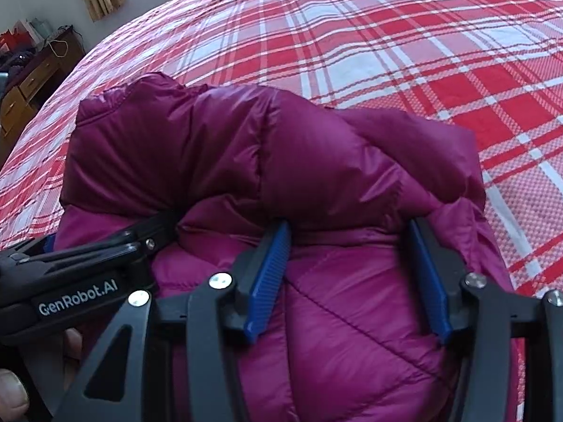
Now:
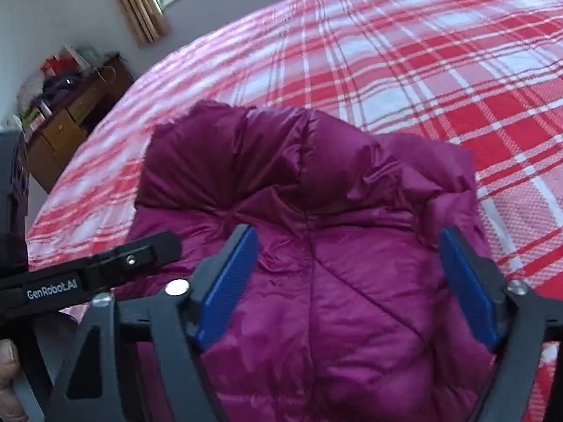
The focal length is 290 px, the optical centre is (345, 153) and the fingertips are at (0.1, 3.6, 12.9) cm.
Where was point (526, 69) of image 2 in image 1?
[516, 44]
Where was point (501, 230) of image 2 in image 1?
[512, 227]
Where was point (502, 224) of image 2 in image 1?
[513, 218]
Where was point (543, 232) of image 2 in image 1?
[560, 228]
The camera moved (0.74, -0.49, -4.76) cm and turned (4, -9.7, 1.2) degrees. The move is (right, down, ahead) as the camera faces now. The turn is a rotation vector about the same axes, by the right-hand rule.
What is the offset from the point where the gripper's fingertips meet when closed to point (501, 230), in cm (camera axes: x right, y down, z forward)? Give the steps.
Match in image 1: (512, 227)
Lens distortion: noticeable, but triangulation still works here
With the camera's turn undone = (512, 227) rotated by (-4, 9.7, -1.2) degrees = (592, 255)
Disparity in x = 592 − 501 = 91 px
Pixels from centre = 592 − 345 = 247 px
Depth = (focal length × move right − pixels from centre × move ahead) ÷ disparity = (290 × 0.74 − 247 × (-4.76)) ÷ 91 = (214.6 − (-1175.72)) ÷ 91 = 1390.32 ÷ 91 = 15.3 cm
Right of the camera ≈ 9.4 cm
Down from the camera ≈ 4.7 cm
Offset = (right, down, depth) − fingertips = (9.4, 4.7, 15.3) − (0.1, 3.6, 12.9) = (9.3, 1.1, 2.4) cm
Would the fingertips close on that exact spot? no
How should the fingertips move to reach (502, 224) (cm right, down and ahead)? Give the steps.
Match in image 1: (513, 218)
Lens distortion: noticeable, but triangulation still works here
With the camera's turn undone = (513, 218) rotated by (-4, 9.7, -1.2) degrees = (593, 245)
Disparity in x = 593 − 502 = 91 px
Pixels from centre = 593 − 345 = 248 px
Depth = (focal length × move right − pixels from centre × move ahead) ÷ disparity = (290 × 0.74 − 248 × (-4.76)) ÷ 91 = (214.6 − (-1180.48)) ÷ 91 = 1395.08 ÷ 91 = 15.3 cm
Right of the camera ≈ 9.5 cm
Down from the camera ≈ 4.3 cm
Offset = (right, down, depth) − fingertips = (9.5, 4.3, 15.3) − (0.1, 3.6, 12.9) = (9.4, 0.7, 2.4) cm
Would the fingertips close on that exact spot? no
